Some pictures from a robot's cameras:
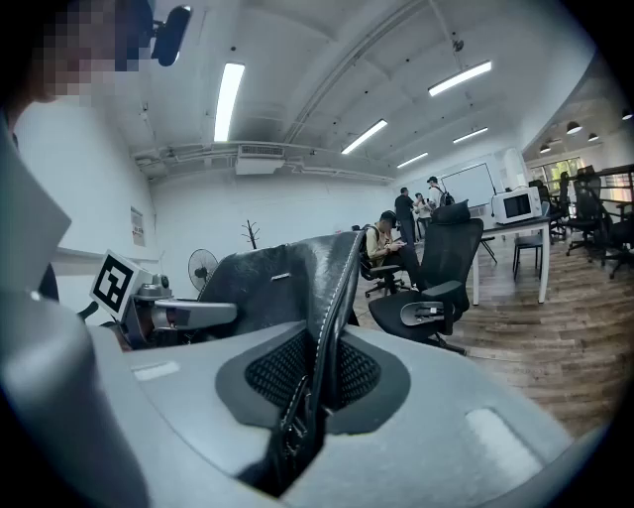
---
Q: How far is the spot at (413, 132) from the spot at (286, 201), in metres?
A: Approximately 4.29 m
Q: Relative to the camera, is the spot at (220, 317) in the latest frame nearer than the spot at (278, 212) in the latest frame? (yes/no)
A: Yes
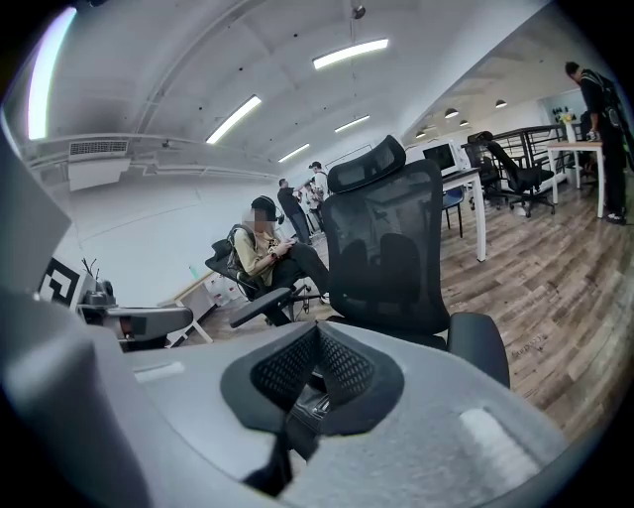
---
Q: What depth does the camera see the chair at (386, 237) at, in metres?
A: Approximately 0.48 m
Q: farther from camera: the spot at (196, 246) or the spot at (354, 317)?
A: The spot at (196, 246)
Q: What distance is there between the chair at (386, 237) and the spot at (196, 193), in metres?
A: Approximately 3.65 m
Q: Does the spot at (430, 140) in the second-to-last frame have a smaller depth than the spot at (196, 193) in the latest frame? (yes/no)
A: No
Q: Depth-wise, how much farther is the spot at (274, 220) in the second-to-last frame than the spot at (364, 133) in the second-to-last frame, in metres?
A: Approximately 0.80 m
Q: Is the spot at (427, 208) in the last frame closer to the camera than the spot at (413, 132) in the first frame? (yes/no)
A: Yes
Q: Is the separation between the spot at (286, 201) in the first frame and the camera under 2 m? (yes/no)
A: No
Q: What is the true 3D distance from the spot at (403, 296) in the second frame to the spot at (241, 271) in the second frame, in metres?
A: Approximately 1.22 m
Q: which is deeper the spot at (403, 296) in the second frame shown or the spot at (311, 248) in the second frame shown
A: The spot at (311, 248) in the second frame shown
